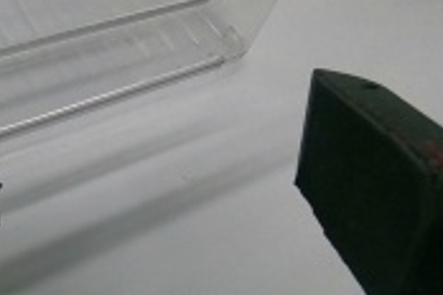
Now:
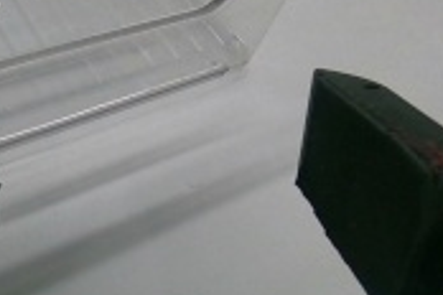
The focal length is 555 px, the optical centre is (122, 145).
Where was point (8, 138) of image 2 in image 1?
[2, 130]
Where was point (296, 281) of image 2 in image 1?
[293, 275]
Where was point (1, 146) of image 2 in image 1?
out of view
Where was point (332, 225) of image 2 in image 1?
on the gripper
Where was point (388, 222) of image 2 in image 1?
on the gripper
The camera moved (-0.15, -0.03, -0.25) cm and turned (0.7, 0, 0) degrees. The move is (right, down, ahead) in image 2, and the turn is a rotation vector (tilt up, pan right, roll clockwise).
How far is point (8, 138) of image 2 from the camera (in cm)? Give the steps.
Same point in image 1: (2, 130)
Lens distortion: small
With the camera's turn undone = (2, 130) rotated by (-0.7, 0, 0) degrees = (2, 137)
Disparity in x = 2 - 8 = -6 px, too small to triangulate
Depth by eye ≈ 16.2 cm
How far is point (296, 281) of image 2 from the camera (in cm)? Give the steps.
Same point in image 1: (293, 275)
Lens distortion: small
With the camera's turn undone = (293, 275) rotated by (-0.7, 0, 0) degrees = (294, 282)
Disparity in x = 294 - 296 = -2 px, too small to triangulate
Depth by eye ≈ 15.7 cm
